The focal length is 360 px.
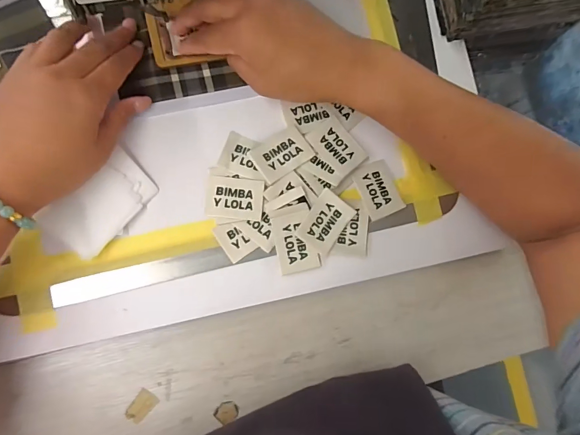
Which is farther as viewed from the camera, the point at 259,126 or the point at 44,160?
the point at 259,126

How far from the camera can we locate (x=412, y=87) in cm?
26.1

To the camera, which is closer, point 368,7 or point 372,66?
point 372,66

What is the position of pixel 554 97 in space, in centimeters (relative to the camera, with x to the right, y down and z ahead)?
(26.9, -12.3, 37.2)

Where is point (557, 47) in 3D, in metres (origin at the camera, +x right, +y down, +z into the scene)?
(0.269, -0.171, 0.367)

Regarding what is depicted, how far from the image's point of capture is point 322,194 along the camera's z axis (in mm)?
311

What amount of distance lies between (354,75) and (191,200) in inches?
6.43

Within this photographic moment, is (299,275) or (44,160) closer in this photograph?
(44,160)

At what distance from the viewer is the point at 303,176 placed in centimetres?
31.5

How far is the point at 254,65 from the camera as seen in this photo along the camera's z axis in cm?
27.3

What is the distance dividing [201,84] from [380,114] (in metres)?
0.157

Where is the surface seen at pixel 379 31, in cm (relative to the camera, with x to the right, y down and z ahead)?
(8.5, -17.6, 34.5)

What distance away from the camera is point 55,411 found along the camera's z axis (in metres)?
0.294

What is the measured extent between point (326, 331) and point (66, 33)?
316 millimetres

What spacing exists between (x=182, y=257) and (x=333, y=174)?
0.146 meters

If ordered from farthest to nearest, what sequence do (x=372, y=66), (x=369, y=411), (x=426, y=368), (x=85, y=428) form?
(x=426, y=368) → (x=85, y=428) → (x=372, y=66) → (x=369, y=411)

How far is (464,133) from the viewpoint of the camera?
0.265 m

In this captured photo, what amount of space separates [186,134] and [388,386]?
0.834ft

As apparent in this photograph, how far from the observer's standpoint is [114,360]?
30.0 centimetres

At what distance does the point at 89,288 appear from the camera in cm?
28.7

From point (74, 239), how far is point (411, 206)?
282mm

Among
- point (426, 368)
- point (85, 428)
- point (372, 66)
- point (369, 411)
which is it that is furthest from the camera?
point (426, 368)

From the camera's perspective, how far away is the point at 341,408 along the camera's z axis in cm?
23.5
